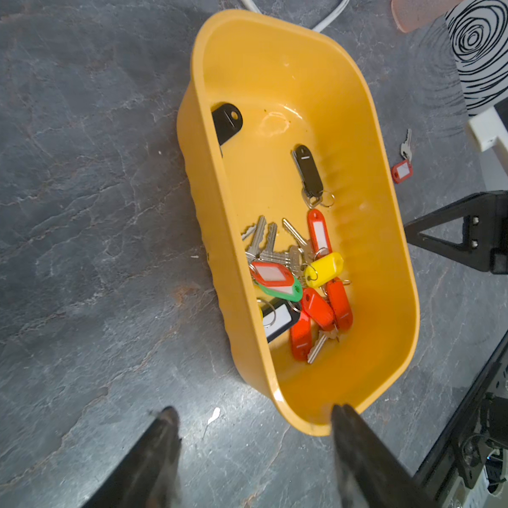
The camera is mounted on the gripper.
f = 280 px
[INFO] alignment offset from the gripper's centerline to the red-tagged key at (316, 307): right: 53 mm and down: 62 mm
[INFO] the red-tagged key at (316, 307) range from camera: 250 mm
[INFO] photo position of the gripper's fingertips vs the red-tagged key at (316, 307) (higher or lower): lower
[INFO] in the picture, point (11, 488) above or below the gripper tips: below
